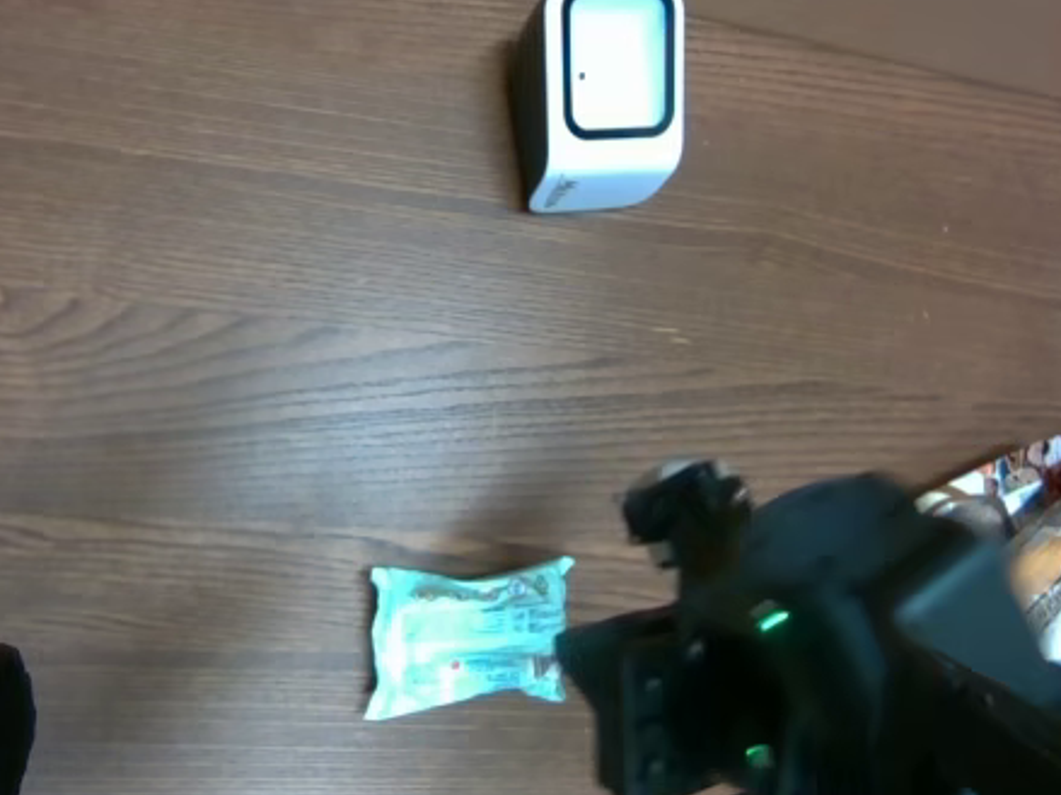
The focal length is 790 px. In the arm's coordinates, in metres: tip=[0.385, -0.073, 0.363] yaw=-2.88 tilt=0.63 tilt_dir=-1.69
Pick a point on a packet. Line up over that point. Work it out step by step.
Packet: pixel (465, 631)
Where the gripper would land: (261, 549)
Gap right in the picture ≈ 0.114 m
Gap up in the picture ≈ -0.045 m
Picture right, in the arm's axes = (cos(yaw), sin(yaw)) = (cos(-2.88), sin(-2.88)) = (-0.966, -0.259)
Picture up, in the arm's axes = (-sin(yaw), cos(yaw)) = (0.259, -0.966)
Move = gap right × picture right + gap up × picture up = 0.114 × (-0.966, -0.259) + (-0.045) × (0.259, -0.966) = (-0.122, 0.014) m
Target = tip + move = (0.385, -0.073) + (-0.122, 0.014) = (0.263, -0.059) m
Length of the move = √((-0.122)² + 0.014²) = 0.123 m
Lined up already (within 0.02 m)? 0.123 ≥ 0.02, so no
